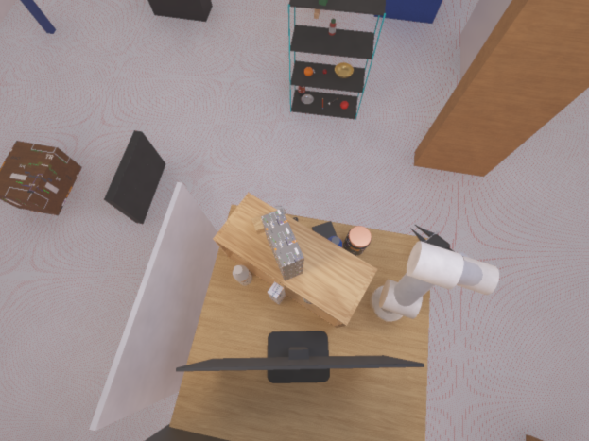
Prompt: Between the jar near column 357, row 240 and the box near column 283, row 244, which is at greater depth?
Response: jar

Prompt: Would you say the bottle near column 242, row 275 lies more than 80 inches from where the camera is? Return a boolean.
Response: false

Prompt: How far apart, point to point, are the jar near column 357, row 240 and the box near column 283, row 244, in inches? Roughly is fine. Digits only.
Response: 17

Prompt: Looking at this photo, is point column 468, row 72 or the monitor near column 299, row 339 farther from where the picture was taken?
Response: point column 468, row 72

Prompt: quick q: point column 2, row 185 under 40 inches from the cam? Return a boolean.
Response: false

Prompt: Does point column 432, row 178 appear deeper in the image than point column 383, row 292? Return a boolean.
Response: true

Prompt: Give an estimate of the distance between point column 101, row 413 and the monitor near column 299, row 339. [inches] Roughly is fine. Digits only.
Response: 26

